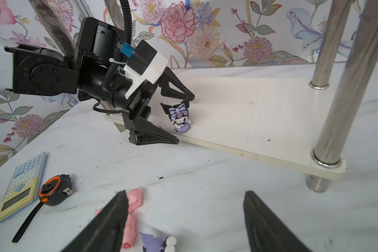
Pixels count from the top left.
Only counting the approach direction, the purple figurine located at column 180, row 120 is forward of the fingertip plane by 7.5 inches.
